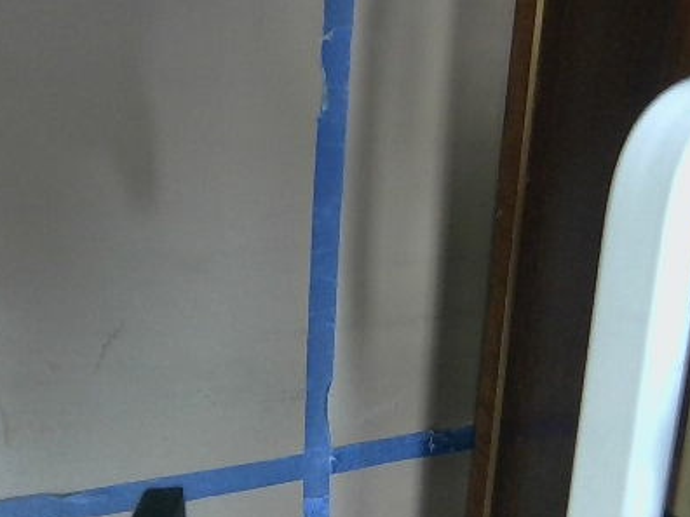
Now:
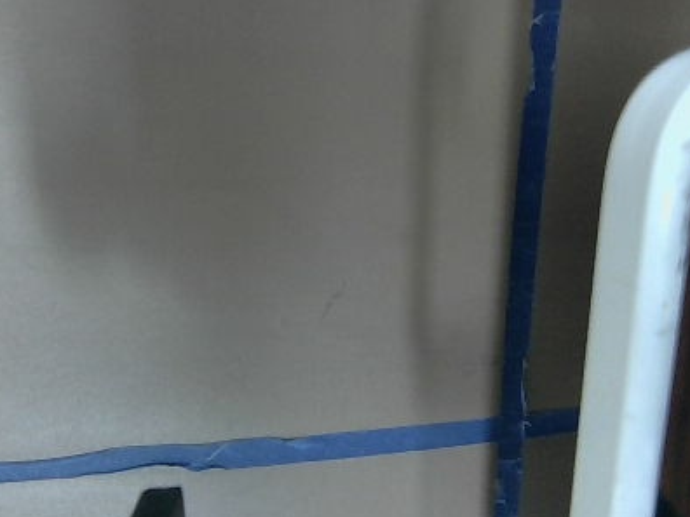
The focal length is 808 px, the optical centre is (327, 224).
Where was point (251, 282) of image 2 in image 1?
[13, 324]
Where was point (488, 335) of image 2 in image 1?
[288, 369]
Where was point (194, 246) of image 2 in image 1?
out of view
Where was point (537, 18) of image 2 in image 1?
[328, 33]
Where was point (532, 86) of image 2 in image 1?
[325, 105]
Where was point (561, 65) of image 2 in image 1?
[356, 83]
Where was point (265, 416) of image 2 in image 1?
[37, 472]
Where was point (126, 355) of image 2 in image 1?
out of view
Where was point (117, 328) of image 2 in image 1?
out of view
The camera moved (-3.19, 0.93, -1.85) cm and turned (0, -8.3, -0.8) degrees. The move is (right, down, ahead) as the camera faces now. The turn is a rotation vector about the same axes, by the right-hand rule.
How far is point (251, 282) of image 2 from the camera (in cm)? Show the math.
Match in image 1: (13, 324)
Lens distortion: small
Without the rotation = (13, 324) rotated by (0, 8.3, 0.8) degrees = (140, 316)
Disparity in x = 140 − 251 = -111 px
Pixels from centre = 140 − 327 = -187 px
Depth = (focal length × move right − pixels from centre × move ahead) / disparity = (808 × (-3.19) − (-187) × (-1.85)) / (-111) = (-2577.52 − 345.95) / (-111) = -2923.47 / (-111) = 26.3 cm
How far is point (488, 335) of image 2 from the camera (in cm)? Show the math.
Match in image 1: (288, 369)
Lens distortion: small
Without the rotation = (288, 369) rotated by (0, 8.3, 0.8) degrees = (403, 370)
Disparity in x = 403 − 488 = -85 px
Pixels from centre = 403 − 327 = 76 px
Depth = (focal length × move right − pixels from centre × move ahead) / disparity = (808 × (-3.19) − 76 × (-1.85)) / (-85) = (-2577.52 − (-140.6)) / (-85) = -2436.92 / (-85) = 28.7 cm
